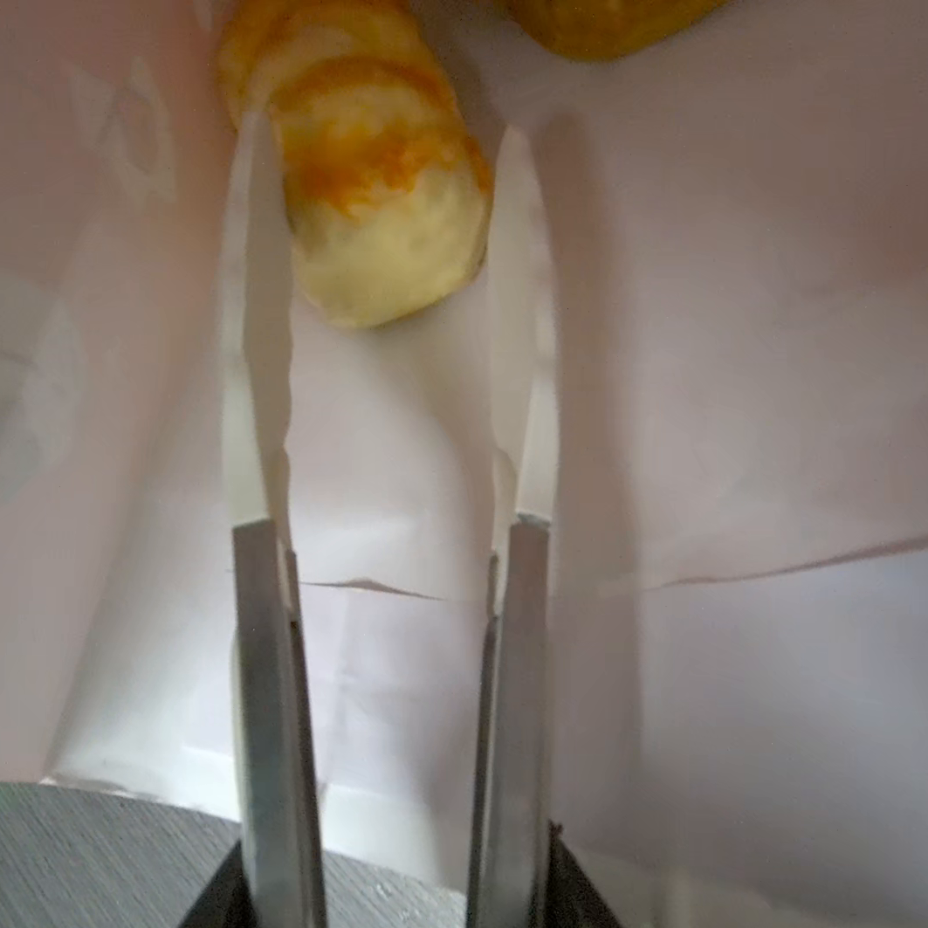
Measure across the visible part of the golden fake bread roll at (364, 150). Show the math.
Physical size ≈ 4.8 cm
Edges: (282, 183), (462, 113)
Size in the image = √((462 - 282)² + (183 - 113)²) = 193 px
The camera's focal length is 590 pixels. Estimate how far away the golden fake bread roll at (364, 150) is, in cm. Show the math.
Depth = focal length × physical size / size in the image = 590 × 4.8 / 193 = 14.7 cm
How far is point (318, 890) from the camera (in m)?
0.08
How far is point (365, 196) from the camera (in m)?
0.14
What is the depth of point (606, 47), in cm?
15.2
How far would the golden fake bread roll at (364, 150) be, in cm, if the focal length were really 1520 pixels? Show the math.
Depth = focal length × physical size / size in the image = 1520 × 4.8 / 193 = 37.8 cm
